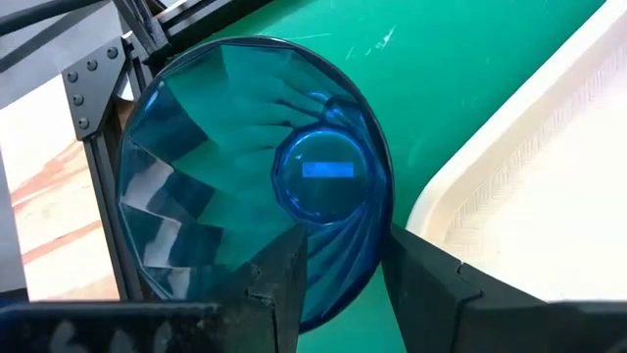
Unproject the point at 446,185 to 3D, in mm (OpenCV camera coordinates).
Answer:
(63, 3, 153)

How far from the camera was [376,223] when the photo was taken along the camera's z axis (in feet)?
0.348

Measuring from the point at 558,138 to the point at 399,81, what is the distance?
9.0 cm

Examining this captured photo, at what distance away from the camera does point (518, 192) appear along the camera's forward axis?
16.6 centimetres

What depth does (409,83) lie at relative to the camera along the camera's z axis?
0.193 m

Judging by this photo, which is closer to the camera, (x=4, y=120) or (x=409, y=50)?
(x=409, y=50)

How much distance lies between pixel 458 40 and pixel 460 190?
0.090 m

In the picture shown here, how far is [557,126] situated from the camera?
0.164m

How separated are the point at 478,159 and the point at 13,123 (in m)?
0.385

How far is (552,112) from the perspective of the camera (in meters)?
0.164

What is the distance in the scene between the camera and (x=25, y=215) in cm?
27.3

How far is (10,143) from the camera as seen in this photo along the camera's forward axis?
288 mm

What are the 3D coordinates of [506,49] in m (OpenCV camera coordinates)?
(0.109, -0.074, 0.179)

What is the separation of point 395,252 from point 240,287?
4.6 cm

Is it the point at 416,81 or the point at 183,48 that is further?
the point at 183,48

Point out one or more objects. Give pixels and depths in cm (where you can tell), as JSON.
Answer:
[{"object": "tray", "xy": [549, 196], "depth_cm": 16.2}, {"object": "blue cup", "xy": [245, 168]}]

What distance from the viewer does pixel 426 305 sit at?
0.233 feet
